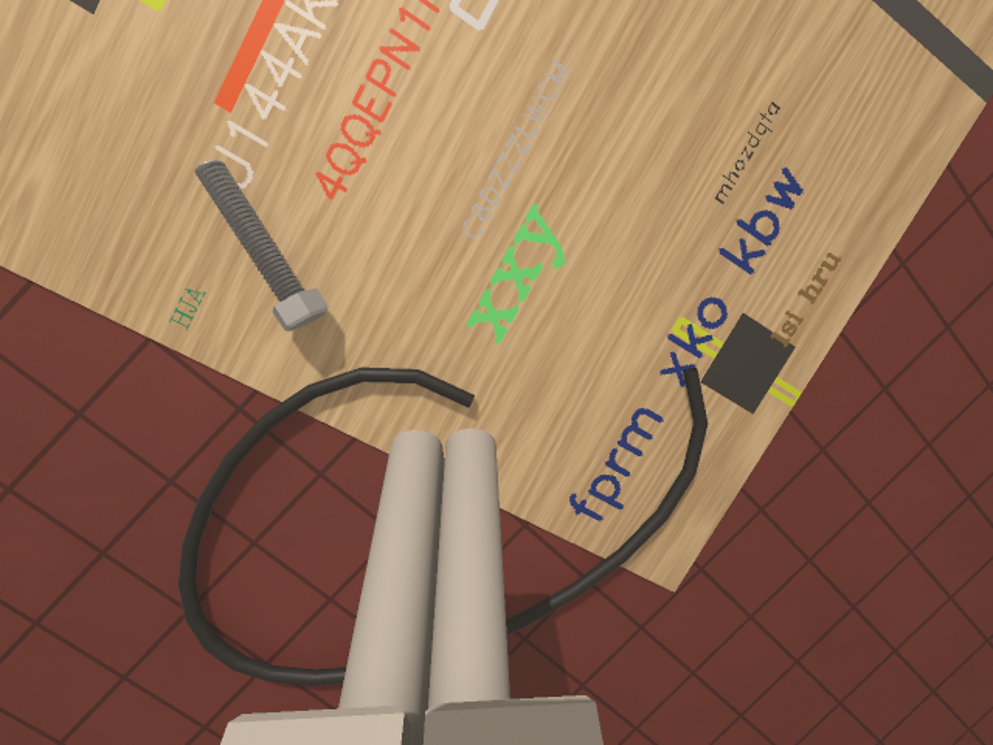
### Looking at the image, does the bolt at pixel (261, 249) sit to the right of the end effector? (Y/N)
N

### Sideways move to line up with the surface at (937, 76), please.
20.2 cm right

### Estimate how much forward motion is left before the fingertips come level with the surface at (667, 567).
1.5 cm

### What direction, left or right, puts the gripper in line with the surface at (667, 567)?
right

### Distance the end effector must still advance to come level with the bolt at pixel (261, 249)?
7.0 cm

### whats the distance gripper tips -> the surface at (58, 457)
16.1 cm

